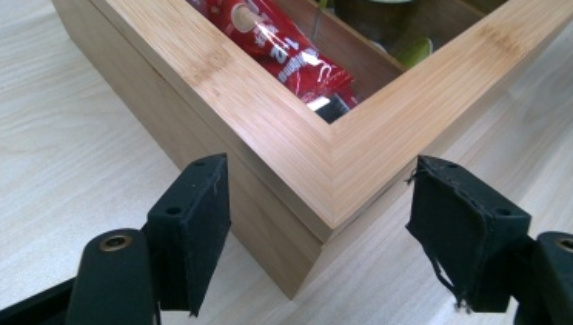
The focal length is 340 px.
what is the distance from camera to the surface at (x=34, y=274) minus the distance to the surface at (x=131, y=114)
Around -5.3 centimetres.

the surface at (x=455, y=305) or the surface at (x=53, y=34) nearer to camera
The surface at (x=455, y=305).

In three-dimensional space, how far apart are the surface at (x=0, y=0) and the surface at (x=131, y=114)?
Around 15.2 centimetres.

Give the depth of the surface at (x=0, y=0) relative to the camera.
Around 24.8 centimetres.

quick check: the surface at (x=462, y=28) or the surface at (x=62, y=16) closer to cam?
The surface at (x=462, y=28).

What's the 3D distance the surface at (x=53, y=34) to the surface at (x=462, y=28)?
Around 26.3 centimetres.

